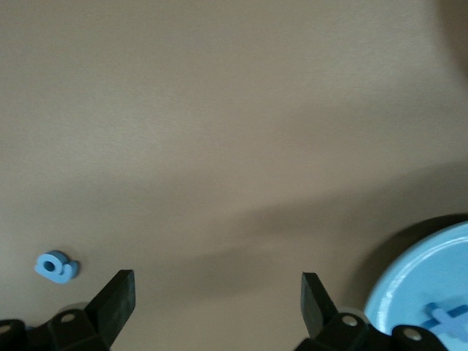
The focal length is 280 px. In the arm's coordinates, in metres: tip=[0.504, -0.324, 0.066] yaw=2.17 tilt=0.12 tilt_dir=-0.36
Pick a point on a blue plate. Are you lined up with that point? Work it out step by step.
Blue plate: pixel (421, 292)
Going straight down, the gripper lands at: (232, 239)
Error right in the image ≈ 0.149 m
Error up in the image ≈ -0.039 m
Image right, in the arm's axes = (cos(yaw), sin(yaw)) = (cos(2.17), sin(2.17)) = (-0.564, 0.826)
Image up, in the arm's axes = (-sin(yaw), cos(yaw)) = (-0.826, -0.564)
Move = error right × image right + error up × image up = 0.149 × (-0.564, 0.826) + (-0.039) × (-0.826, -0.564) = (-0.052, 0.145) m
Goal = tip + move = (0.504, -0.324) + (-0.052, 0.145) = (0.452, -0.179) m
Length of the move = √((-0.052)² + 0.145²) = 0.154 m
Lined up (within 0.02 m)? 0.154 ≥ 0.02, so no
